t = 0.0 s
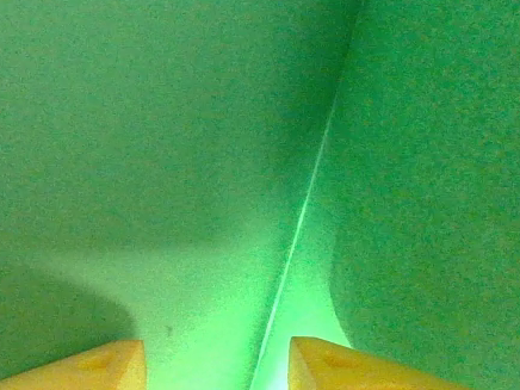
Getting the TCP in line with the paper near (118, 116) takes 14 millimetres left and 53 millimetres up.
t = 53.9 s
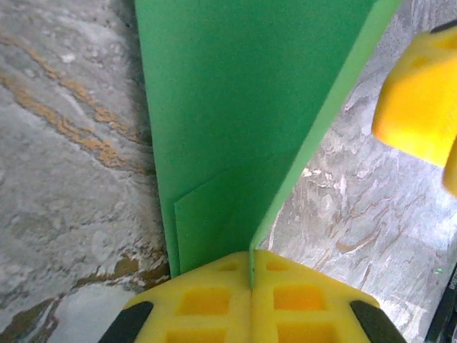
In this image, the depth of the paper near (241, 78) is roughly 75 millimetres.
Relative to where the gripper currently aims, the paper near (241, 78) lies 2 millimetres left and 55 millimetres up.
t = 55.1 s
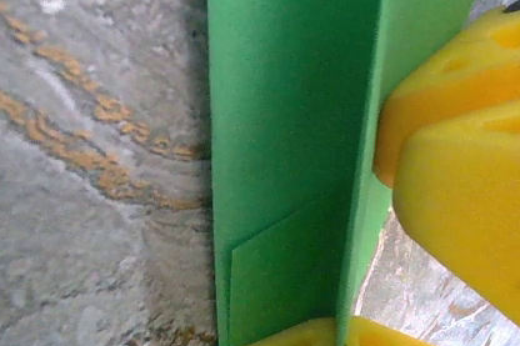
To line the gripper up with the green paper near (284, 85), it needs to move 7 millimetres left.
